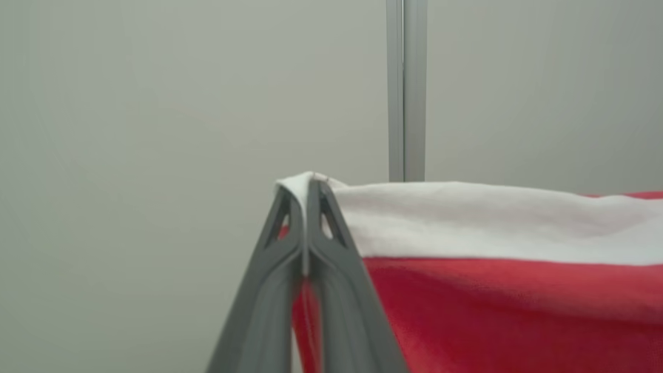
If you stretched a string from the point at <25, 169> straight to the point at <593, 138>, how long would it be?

~919 millimetres

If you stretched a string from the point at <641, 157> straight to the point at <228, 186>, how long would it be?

~760 millimetres

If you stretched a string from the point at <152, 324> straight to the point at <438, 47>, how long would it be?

~658 millimetres

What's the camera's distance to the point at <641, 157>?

~690 millimetres

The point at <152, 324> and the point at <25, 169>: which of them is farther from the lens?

the point at <152, 324>

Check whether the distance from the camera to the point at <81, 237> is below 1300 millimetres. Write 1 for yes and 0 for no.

1

